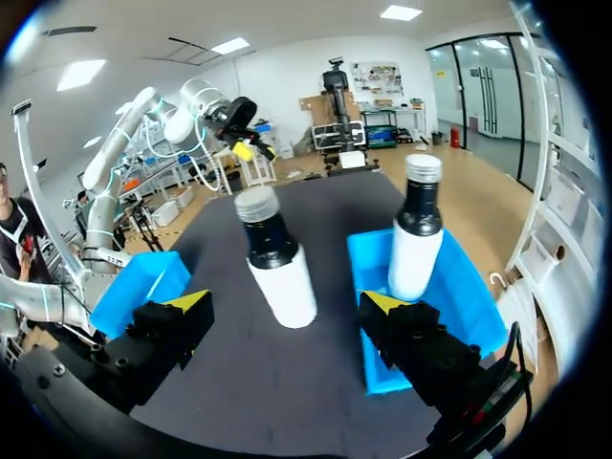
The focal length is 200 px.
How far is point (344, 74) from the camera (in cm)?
190.1
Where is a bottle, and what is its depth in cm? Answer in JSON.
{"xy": [417, 224], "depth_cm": 19.2}
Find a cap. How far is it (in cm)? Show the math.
Pixel: (258, 205)
Opposite edges: (237, 211), (276, 198)
Size in pixels = √((276 − 237)² + (211 − 198)²) = 41 px
Real size ≈ 3.8 cm
Distance from the camera = focal length × real size ÷ size in pixels = 200 × 3.8 ÷ 41 = 18.5 cm
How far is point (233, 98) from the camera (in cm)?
363.9
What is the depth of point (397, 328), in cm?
6.5
